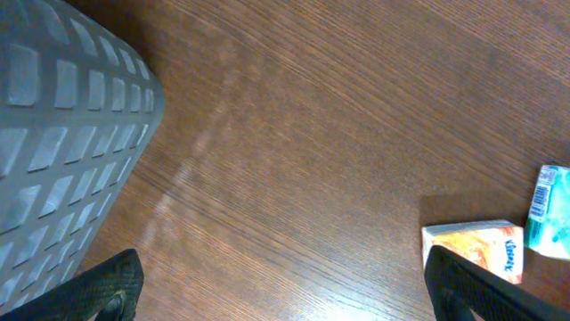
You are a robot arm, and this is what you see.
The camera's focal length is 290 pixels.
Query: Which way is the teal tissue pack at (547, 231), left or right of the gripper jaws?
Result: It's right for the teal tissue pack at (547, 231).
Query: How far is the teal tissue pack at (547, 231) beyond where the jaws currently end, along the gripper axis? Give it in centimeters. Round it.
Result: 12 centimeters.
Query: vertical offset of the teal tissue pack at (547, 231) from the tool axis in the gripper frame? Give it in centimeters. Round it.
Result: Go 9 centimeters down.
